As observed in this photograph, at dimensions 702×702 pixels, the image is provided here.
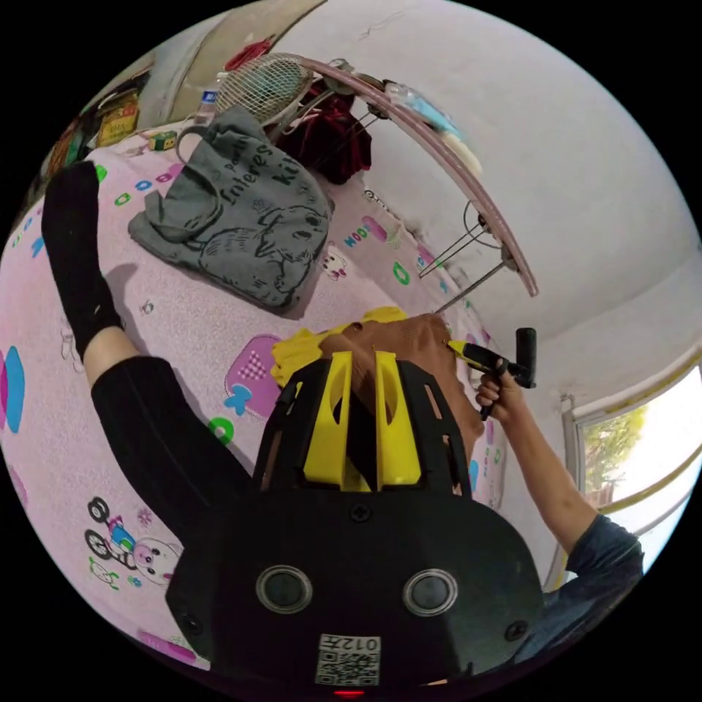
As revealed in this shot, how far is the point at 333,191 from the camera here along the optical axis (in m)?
0.806

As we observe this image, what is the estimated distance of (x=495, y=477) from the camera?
107.4cm

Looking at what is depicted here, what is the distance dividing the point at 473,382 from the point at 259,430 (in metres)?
1.127

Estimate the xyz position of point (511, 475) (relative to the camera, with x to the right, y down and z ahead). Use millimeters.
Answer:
(1192, 912, 1115)

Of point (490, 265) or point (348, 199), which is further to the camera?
point (490, 265)

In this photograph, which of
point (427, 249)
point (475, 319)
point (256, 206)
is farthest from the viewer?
point (475, 319)

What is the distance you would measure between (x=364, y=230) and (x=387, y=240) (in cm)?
16.9

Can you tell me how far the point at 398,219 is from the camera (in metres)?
1.166

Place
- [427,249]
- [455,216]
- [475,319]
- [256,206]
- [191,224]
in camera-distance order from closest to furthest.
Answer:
[191,224]
[256,206]
[455,216]
[427,249]
[475,319]

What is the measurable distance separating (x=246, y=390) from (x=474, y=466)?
1149mm

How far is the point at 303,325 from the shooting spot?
1.640 feet

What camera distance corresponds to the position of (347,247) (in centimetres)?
71.9

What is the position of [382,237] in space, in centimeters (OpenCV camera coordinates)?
(13.9, -59.1, 92.8)

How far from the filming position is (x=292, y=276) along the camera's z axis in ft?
1.349

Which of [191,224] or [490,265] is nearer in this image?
[191,224]

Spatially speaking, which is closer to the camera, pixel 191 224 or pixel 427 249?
pixel 191 224

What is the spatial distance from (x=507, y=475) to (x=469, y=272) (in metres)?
1.573

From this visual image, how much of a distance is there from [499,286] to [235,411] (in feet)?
5.741

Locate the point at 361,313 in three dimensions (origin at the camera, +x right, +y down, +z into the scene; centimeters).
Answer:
(2.3, -13.5, 65.2)

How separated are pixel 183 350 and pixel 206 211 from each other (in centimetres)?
32.8

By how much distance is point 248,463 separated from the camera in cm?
32.9

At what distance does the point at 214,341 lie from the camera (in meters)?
0.356

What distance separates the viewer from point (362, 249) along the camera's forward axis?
775mm
